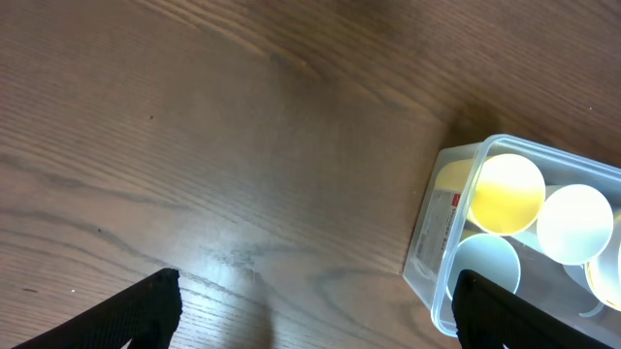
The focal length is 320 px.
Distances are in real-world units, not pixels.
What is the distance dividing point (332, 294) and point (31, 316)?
0.315 metres

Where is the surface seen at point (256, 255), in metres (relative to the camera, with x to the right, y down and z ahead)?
(-0.063, 0.089, 0.350)

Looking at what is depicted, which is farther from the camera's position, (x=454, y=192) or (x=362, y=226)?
(x=362, y=226)

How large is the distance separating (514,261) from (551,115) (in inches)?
8.24

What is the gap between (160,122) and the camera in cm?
32.8

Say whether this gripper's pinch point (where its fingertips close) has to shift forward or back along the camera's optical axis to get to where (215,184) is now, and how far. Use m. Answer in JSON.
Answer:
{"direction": "forward", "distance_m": 0.244}

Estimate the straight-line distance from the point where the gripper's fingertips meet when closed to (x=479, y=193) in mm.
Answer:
256

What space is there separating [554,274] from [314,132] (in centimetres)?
35.9

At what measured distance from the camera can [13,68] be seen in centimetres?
30.6

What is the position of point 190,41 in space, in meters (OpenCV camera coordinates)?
(-0.128, -0.140, 0.327)

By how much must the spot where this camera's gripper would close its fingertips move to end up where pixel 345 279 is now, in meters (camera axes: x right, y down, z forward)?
(0.039, 0.088, 0.270)

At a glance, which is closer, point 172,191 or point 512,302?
point 512,302

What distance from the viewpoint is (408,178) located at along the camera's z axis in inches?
14.50

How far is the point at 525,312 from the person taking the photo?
2.62 inches

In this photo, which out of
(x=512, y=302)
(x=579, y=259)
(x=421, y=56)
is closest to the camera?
(x=512, y=302)

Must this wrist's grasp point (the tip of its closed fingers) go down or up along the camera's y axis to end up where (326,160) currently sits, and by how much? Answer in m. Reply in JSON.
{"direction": "up", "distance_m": 0.050}

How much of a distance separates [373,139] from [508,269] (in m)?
0.188

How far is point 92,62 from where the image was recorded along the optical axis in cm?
31.5

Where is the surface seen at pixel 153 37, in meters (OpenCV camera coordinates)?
(-0.164, -0.142, 0.322)

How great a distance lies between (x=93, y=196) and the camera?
32.3 cm

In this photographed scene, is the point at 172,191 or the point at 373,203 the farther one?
the point at 373,203

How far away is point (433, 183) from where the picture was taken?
0.359m

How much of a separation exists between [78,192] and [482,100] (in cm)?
46.0

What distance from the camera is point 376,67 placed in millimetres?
355

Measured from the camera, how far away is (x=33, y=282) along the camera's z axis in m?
0.320

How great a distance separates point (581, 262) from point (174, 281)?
1.195 ft

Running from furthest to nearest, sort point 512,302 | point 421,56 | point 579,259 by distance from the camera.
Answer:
point 421,56, point 579,259, point 512,302
